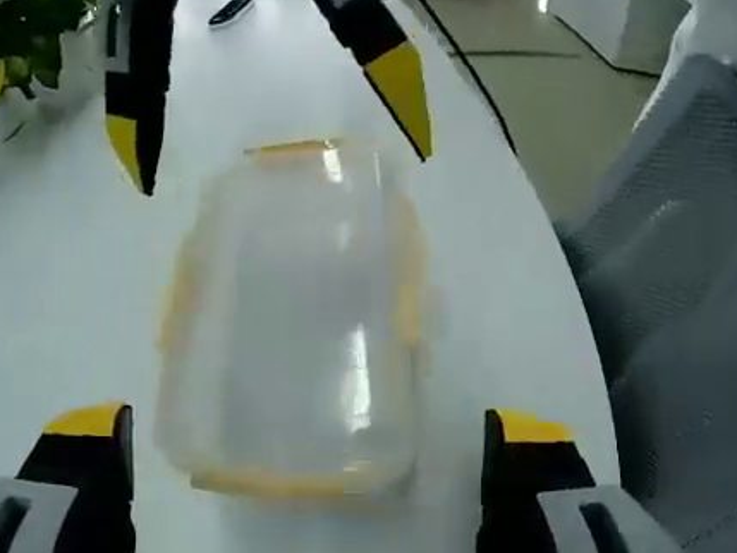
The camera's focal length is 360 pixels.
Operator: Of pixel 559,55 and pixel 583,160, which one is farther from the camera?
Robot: That would be pixel 559,55.
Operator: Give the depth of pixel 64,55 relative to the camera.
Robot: Somewhere near 31.9 centimetres.
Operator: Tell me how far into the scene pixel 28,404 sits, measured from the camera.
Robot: Approximately 18.7 centimetres.
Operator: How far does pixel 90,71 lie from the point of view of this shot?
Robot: It's roughly 37.4 centimetres from the lens.
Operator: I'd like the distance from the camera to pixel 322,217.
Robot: Pixel 322,217 sits about 25.7 centimetres away.
